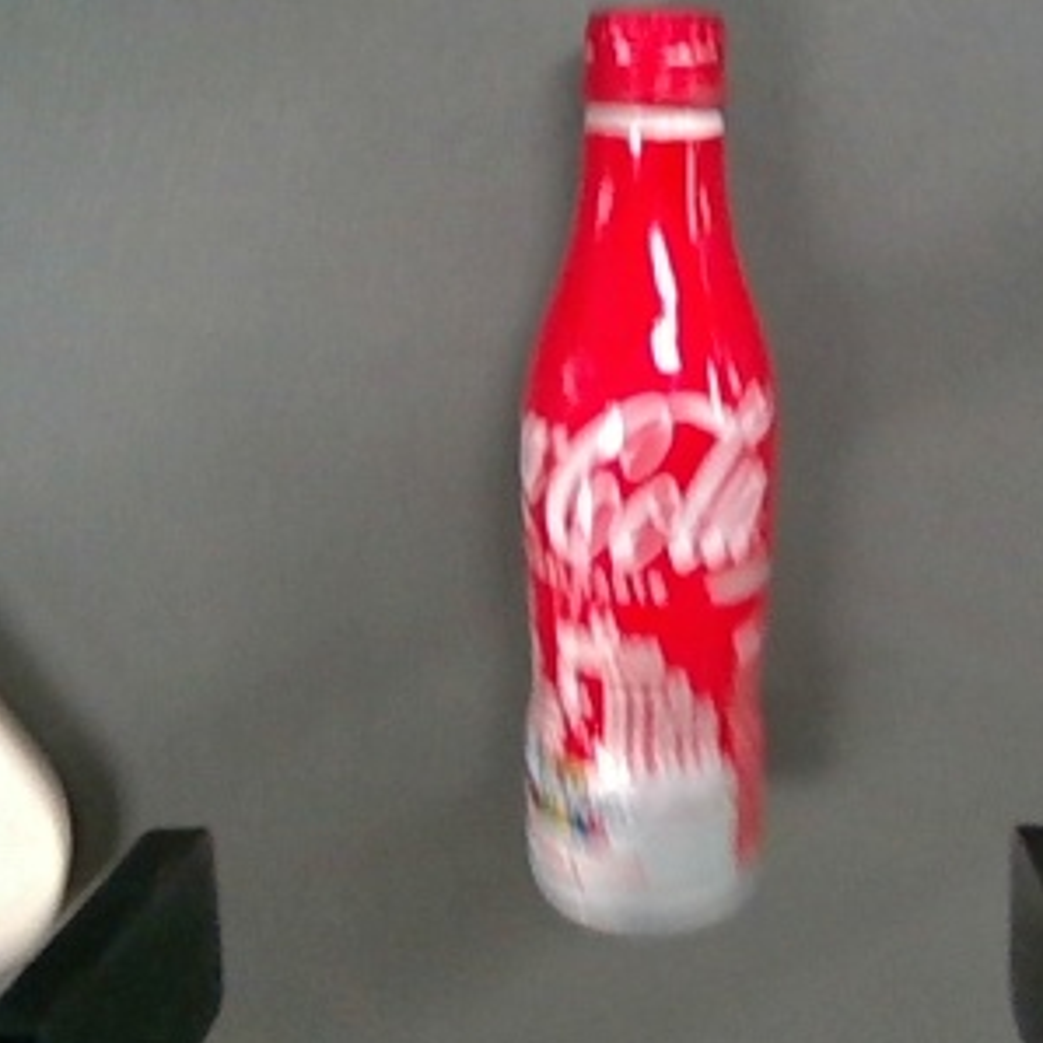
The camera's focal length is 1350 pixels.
Question: Would the bottle go between two walls 25 mm apart?
Answer: no

Question: How much length does the bottle have, in millimeters? No need to be exact.
Answer: 181 mm

